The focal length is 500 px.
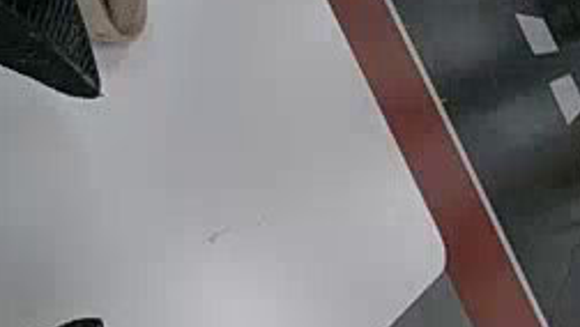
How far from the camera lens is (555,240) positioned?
381.1 centimetres

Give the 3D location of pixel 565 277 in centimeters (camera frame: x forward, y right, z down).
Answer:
(365.8, 206.4, 85.5)

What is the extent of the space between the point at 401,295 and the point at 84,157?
0.325 metres

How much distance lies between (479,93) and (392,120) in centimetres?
165.0

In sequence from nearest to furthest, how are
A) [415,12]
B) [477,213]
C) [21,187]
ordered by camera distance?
[21,187], [477,213], [415,12]

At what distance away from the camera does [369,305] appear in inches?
17.36

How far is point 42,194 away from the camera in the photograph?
0.278m

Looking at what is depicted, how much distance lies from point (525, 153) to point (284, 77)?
4.150 m

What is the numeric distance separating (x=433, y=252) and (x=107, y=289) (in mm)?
393

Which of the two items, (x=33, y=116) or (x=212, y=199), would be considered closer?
(x=33, y=116)

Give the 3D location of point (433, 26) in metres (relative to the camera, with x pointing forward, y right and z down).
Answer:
(3.641, 1.026, -0.971)

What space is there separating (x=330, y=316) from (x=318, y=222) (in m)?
0.083

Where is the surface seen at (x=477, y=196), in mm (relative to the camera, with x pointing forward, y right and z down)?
(2992, 1130, 204)

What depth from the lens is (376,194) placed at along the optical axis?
0.524 meters

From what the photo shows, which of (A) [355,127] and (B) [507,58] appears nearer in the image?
(A) [355,127]

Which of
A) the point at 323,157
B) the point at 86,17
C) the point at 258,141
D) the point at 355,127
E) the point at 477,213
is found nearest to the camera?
the point at 86,17

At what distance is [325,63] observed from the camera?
1.838 ft

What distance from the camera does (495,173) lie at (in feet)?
11.152

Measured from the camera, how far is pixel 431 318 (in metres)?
2.061

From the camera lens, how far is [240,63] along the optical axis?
453 millimetres

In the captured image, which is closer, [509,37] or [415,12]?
[415,12]

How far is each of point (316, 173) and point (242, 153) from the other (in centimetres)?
8.8

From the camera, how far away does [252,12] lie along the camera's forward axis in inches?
19.60
